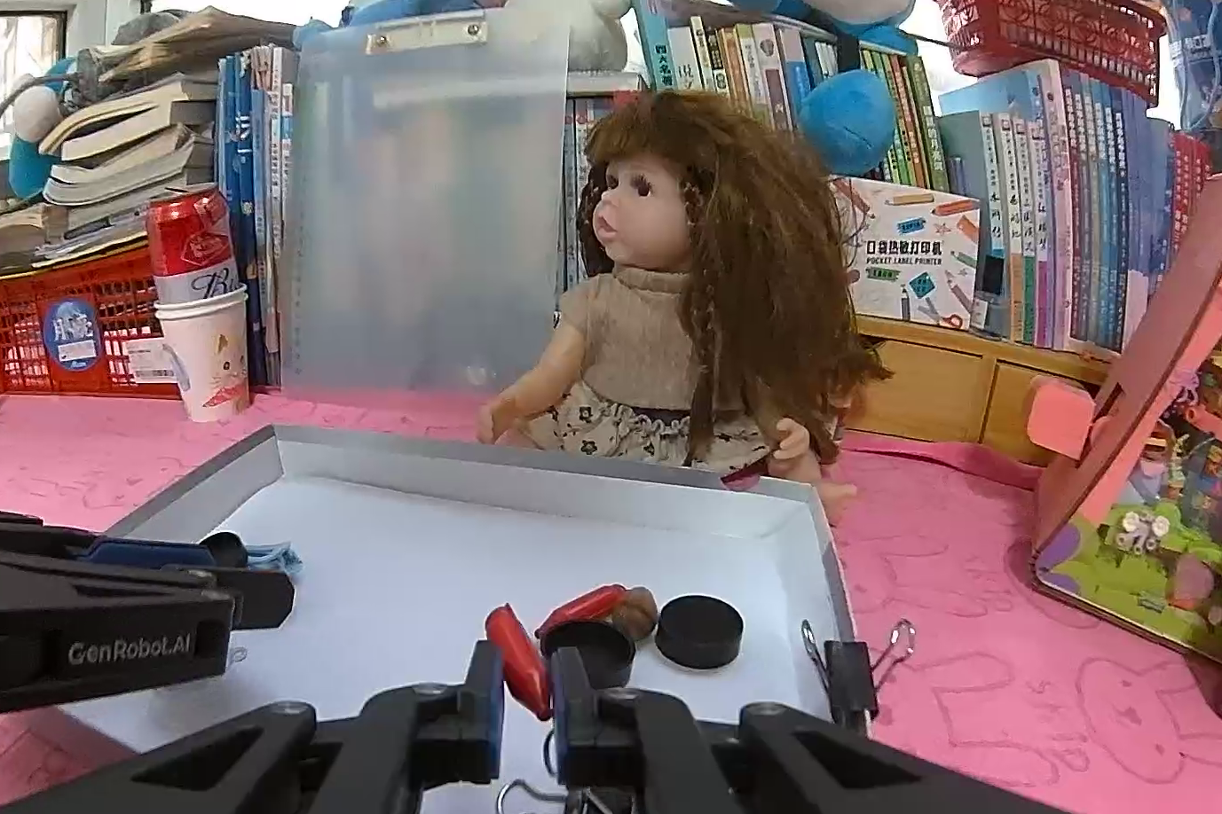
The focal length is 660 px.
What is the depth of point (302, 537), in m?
0.317
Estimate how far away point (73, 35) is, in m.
0.577
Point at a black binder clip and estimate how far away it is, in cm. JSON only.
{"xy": [851, 678], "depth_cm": 18.3}
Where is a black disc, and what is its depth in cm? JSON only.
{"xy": [698, 630], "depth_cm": 24.1}
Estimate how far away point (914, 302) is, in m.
0.395
